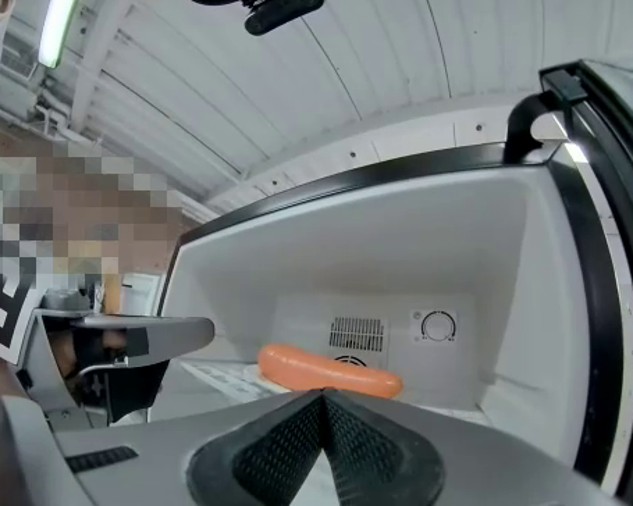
* **point [206, 135] depth value (cm):** 193
* **viewer distance to point [263, 235] (cm):** 20
* **distance camera to point [430, 174] (cm):** 12
* **excess range of point [361, 152] relative to point [128, 307] (cm):** 58
* **point [320, 321] depth (cm):** 33
* **point [178, 402] camera range (cm):** 20
